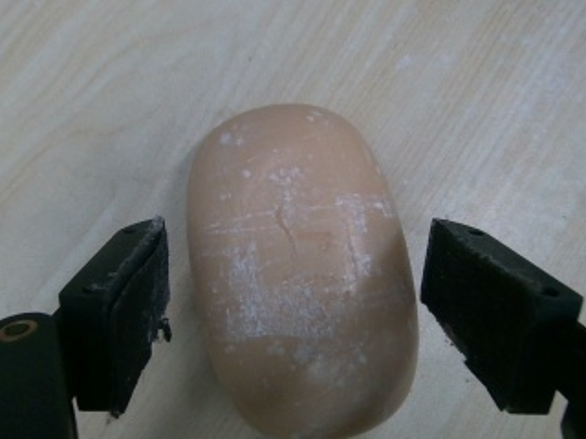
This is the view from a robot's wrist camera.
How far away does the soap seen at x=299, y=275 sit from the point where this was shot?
Looks like 0.097 m.
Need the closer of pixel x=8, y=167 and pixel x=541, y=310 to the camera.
Closer: pixel x=541, y=310
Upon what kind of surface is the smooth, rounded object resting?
A light surface with wood grain
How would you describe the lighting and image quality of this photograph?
The lighting is somewhat dim and the image is slightly soft and grainy.
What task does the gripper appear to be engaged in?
The gripper appears to be positioned to grasp, or to have just released, a rounded tan object.
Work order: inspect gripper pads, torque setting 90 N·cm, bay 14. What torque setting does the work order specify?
90 N·cm
